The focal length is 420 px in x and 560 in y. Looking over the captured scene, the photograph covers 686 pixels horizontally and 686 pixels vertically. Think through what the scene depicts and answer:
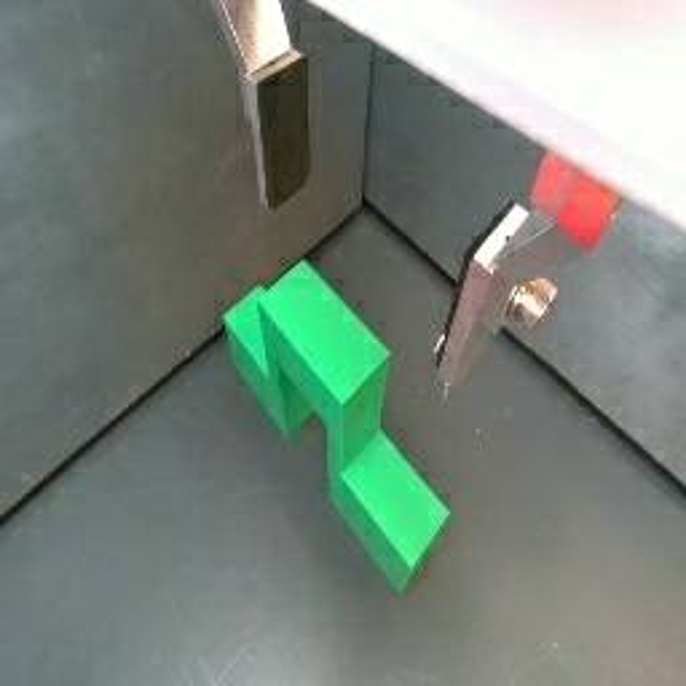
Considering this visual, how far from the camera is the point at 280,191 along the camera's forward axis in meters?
0.17

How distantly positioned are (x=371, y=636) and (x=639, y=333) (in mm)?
210

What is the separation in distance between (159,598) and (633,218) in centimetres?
31.1

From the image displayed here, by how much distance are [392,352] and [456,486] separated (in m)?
0.09

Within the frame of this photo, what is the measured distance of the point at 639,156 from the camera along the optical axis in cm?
5.8

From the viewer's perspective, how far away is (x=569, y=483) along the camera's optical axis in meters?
0.27

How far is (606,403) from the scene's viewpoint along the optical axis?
27.7 centimetres

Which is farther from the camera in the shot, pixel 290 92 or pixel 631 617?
pixel 631 617

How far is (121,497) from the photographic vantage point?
0.26m

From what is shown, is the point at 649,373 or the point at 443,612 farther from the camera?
the point at 649,373

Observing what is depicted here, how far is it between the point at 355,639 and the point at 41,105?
0.963 ft

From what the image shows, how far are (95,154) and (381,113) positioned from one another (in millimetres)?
221

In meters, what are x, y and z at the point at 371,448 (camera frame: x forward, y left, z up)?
(0.228, -0.020, -0.042)

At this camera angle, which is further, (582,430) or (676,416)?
(582,430)

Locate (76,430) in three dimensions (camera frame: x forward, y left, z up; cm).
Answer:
(26.4, 16.4, -4.0)

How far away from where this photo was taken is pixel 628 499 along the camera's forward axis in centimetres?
26.1

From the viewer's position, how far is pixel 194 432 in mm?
282

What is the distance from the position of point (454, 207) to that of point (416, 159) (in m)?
0.04

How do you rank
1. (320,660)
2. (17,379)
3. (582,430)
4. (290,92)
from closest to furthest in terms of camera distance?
1. (290,92)
2. (320,660)
3. (17,379)
4. (582,430)

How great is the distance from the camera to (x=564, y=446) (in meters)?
0.28

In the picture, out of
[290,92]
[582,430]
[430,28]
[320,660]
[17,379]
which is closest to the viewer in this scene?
[430,28]

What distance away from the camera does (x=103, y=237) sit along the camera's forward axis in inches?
10.51

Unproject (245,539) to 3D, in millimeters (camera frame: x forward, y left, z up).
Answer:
(250, 54, -87)
